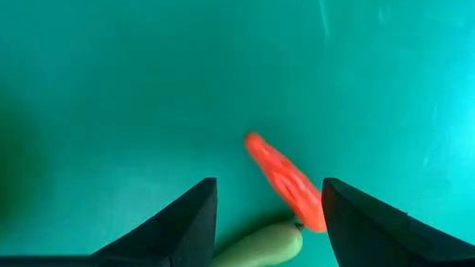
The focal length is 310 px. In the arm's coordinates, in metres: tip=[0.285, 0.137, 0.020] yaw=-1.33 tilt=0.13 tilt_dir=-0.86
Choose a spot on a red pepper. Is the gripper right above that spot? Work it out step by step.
Red pepper: pixel (292, 185)
Where the gripper would land: (269, 175)
Gap right in the picture ≈ 0.009 m
Gap up in the picture ≈ -0.004 m
Picture right, in the arm's axes = (cos(yaw), sin(yaw)) = (cos(-1.33), sin(-1.33)) = (0.238, -0.971)
Picture up, in the arm's axes = (-sin(yaw), cos(yaw)) = (0.971, 0.238)
Move = gap right · picture right + gap up · picture up = 0.009 · (0.238, -0.971) + (-0.004) · (0.971, 0.238) = (-0.002, -0.010) m
New position = tip + move = (0.285, 0.137) + (-0.002, -0.010) = (0.283, 0.127) m
Length of the move = √((-0.002)² + (-0.010)²) = 0.010 m
Lined up (within 0.02 m)? 0.010 < 0.02, so yes
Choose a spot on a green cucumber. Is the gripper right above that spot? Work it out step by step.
Green cucumber: pixel (267, 247)
Where the gripper would land: (269, 175)
Gap right in the picture ≈ 0.001 m
Gap up in the picture ≈ -0.035 m
Picture right, in the arm's axes = (cos(yaw), sin(yaw)) = (cos(-1.33), sin(-1.33)) = (0.238, -0.971)
Picture up, in the arm's axes = (-sin(yaw), cos(yaw)) = (0.971, 0.238)
Move = gap right · picture right + gap up · picture up = 0.001 · (0.238, -0.971) + (-0.035) · (0.971, 0.238) = (-0.034, -0.009) m
New position = tip + move = (0.285, 0.137) + (-0.034, -0.009) = (0.251, 0.128) m
Length of the move = √((-0.034)² + (-0.009)²) = 0.035 m
Lined up (within 0.02 m)? 0.035 ≥ 0.02, so no
